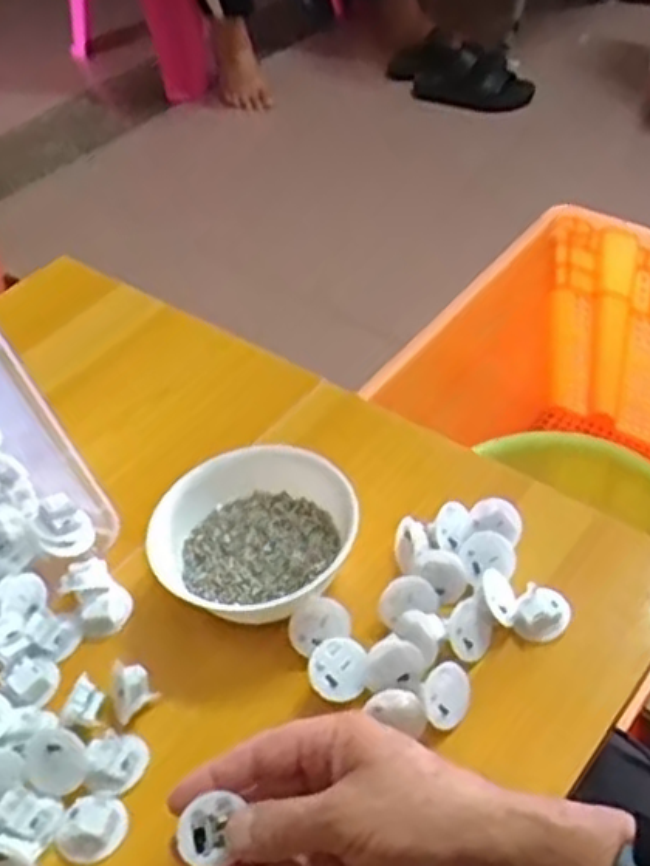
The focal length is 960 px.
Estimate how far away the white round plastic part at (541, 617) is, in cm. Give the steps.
Edge pixels: (511, 617), (572, 616)
Physical size ≈ 3.5 cm
Size in the image = √((572 − 511)² + (617 − 616)²) = 61 px
Distance from the camera = focal length × physical size ÷ size in the image = 960 × 3.5 ÷ 61 = 55.1 cm
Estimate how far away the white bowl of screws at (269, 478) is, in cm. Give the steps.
Edge pixels: (146, 531), (358, 531)
Physical size ≈ 12.6 cm
Size in the image = 358 − 146 = 212 px
Distance from the camera = focal length × physical size ÷ size in the image = 960 × 12.6 ÷ 212 = 57.1 cm
